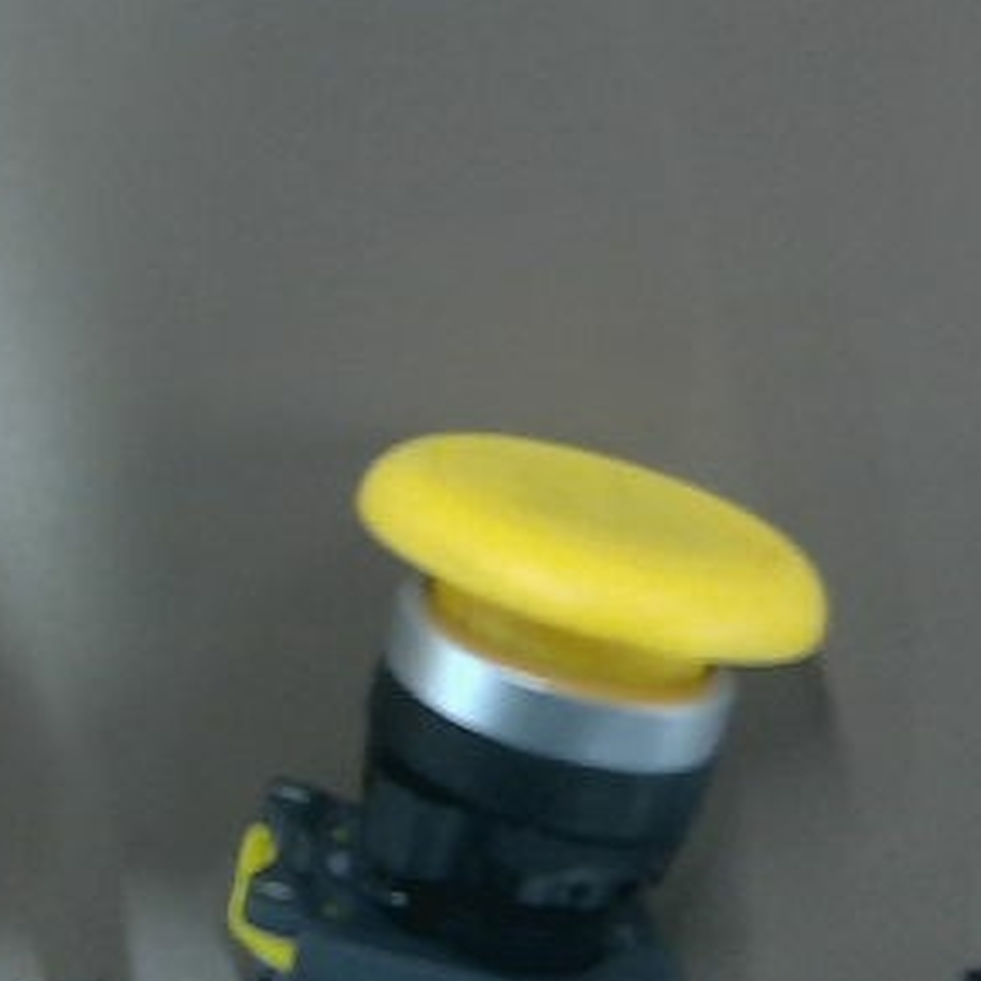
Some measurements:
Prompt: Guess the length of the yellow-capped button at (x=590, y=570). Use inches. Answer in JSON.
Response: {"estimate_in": 1.5}

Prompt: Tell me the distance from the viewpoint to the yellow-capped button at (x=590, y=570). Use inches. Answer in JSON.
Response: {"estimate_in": 4.7}

